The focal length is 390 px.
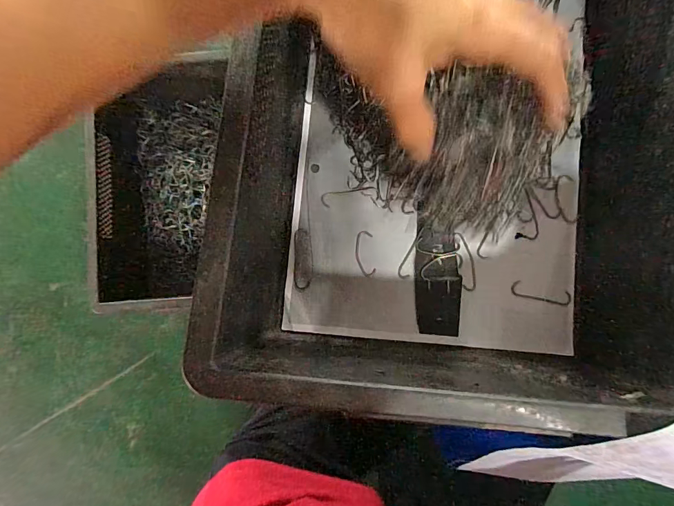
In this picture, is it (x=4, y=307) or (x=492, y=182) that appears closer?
(x=492, y=182)

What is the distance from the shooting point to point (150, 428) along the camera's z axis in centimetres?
77.8

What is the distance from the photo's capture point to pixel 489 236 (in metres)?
0.280

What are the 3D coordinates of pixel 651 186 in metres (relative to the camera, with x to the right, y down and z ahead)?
(0.184, -0.039, 0.212)

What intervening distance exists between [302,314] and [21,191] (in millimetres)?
787

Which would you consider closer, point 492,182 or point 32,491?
point 492,182

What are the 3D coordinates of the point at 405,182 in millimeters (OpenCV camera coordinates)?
(52, -52, 283)

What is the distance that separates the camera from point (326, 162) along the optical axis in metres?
0.286

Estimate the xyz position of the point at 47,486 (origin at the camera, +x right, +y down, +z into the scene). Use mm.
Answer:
(-545, 445, 778)

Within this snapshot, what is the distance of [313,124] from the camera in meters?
0.289

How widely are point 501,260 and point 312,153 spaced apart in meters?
0.159

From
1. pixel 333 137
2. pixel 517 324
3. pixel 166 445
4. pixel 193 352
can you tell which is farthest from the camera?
pixel 166 445

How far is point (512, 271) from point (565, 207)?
0.061 meters

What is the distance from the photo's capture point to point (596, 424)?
15.5cm

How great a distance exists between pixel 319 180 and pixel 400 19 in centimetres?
15.2

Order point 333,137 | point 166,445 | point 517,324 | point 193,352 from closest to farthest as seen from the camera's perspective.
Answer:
point 193,352
point 517,324
point 333,137
point 166,445

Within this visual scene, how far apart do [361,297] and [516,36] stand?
18.0 cm

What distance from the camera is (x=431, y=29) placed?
0.482ft

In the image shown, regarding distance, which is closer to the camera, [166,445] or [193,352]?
[193,352]

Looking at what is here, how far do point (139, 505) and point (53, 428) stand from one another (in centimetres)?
21.8

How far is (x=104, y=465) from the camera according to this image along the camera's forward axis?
780 millimetres

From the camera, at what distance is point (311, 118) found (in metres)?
0.290

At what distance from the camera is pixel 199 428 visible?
30.50 inches
